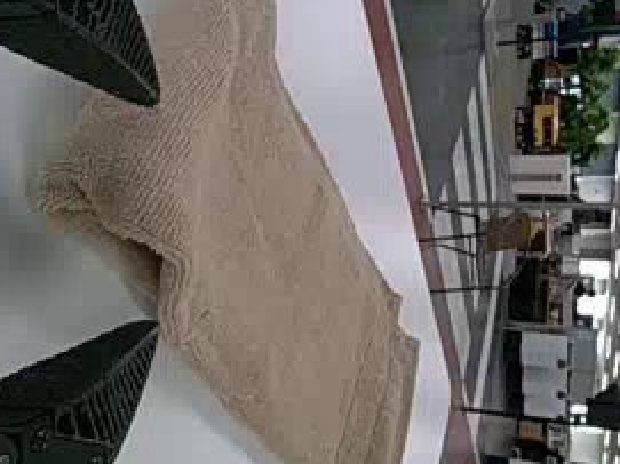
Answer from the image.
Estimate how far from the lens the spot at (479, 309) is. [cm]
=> around 618.5cm
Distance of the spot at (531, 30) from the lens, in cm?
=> around 683.1cm
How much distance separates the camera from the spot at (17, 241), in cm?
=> around 19.7cm
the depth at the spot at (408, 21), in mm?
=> around 3358mm
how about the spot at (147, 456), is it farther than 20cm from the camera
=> yes
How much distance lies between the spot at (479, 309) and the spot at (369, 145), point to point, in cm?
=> around 615.2cm
